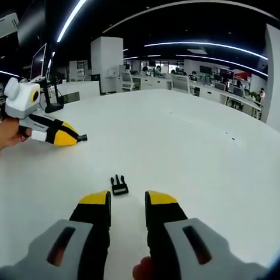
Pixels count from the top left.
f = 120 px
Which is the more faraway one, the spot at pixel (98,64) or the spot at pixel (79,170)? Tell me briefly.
Farther: the spot at pixel (98,64)
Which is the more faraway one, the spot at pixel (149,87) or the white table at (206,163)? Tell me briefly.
Farther: the spot at pixel (149,87)
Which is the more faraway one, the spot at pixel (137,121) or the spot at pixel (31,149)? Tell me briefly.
Farther: the spot at pixel (137,121)
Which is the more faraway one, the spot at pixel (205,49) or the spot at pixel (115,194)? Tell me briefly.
Farther: the spot at pixel (205,49)
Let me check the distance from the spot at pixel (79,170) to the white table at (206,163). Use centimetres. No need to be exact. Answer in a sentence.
My estimate is 22 cm.
